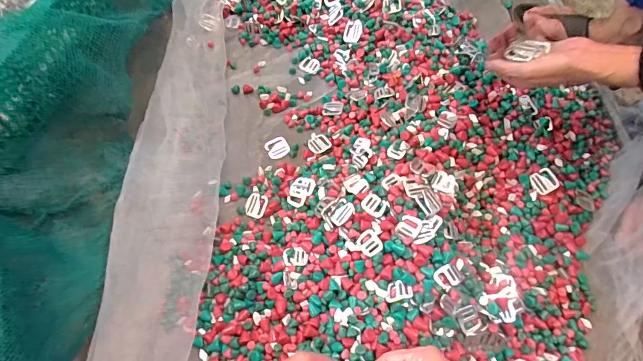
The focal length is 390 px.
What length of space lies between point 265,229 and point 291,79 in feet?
0.893

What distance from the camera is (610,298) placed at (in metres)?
0.527

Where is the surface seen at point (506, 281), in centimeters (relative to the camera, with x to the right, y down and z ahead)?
(23.8, 12.9, 50.1)

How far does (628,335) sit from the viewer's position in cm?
49.7

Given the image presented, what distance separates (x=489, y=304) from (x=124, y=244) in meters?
0.446

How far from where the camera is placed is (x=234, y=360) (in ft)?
1.545

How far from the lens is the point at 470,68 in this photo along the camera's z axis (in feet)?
2.075

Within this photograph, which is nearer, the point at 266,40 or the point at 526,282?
the point at 526,282

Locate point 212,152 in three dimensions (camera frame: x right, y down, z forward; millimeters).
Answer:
(-151, -39, 541)

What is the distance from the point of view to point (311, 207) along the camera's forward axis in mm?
545

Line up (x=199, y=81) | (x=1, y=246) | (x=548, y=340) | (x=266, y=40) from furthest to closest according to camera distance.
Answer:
(x=266, y=40)
(x=199, y=81)
(x=548, y=340)
(x=1, y=246)

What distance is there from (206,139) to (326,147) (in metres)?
0.179

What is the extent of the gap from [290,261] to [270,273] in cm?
3.0

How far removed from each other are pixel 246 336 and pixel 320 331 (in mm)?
92

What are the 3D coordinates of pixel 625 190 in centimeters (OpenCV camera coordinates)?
(44.8, 1.4, 57.6)

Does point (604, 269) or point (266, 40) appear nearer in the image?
point (604, 269)

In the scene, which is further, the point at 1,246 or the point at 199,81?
the point at 199,81

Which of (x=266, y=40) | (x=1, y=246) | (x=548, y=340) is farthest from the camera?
(x=266, y=40)

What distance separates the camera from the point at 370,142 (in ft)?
1.935

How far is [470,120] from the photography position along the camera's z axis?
57.7 cm

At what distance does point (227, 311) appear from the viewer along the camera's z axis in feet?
1.643

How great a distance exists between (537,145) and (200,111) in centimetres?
49.7

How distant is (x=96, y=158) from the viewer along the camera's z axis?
1.934ft
